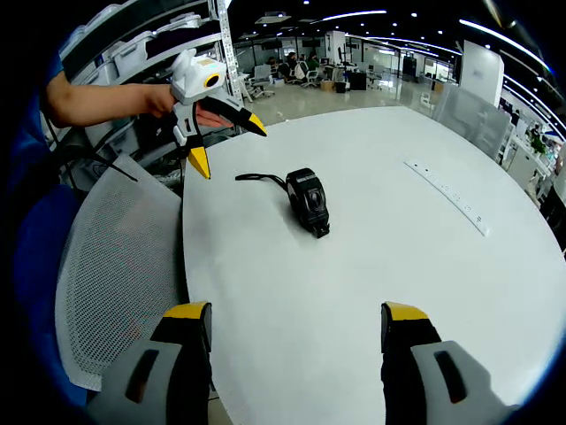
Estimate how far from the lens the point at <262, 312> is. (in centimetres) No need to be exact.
approximately 23 centimetres
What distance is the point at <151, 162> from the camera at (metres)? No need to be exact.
approximately 0.91 metres
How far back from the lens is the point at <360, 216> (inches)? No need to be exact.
approximately 13 inches
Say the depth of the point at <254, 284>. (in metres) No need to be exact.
approximately 0.26 metres
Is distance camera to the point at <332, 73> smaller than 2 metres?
no
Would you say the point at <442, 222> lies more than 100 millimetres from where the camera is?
yes
